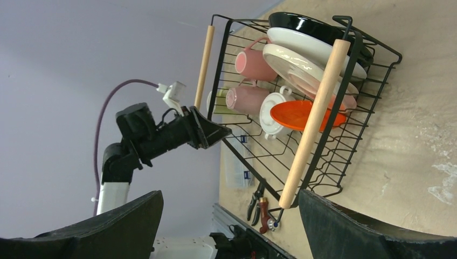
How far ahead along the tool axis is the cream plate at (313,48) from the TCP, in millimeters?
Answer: 263 millimeters
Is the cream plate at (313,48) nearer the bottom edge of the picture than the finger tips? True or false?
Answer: false
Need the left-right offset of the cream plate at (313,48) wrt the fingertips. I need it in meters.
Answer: right: 0.129 meters
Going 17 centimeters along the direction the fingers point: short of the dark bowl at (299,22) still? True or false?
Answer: true
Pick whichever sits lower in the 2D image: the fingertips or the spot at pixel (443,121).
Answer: the fingertips
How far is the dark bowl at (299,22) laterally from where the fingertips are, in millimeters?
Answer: right: 108 millimeters
